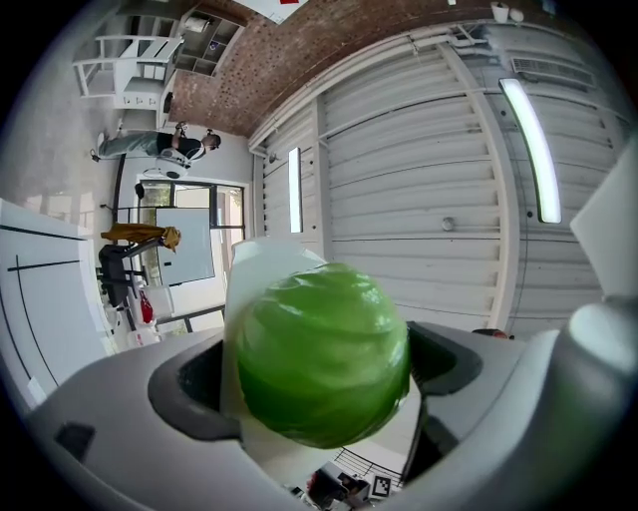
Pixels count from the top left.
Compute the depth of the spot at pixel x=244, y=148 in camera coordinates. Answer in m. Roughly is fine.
about 2.69 m

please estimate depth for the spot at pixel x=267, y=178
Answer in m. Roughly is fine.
about 2.90 m

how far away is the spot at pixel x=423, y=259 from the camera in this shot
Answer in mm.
about 1322 mm

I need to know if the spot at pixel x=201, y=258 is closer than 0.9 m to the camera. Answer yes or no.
no

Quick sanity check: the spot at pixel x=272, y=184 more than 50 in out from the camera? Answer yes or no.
yes

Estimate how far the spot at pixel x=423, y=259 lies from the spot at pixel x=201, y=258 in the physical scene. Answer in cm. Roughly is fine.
about 301 cm

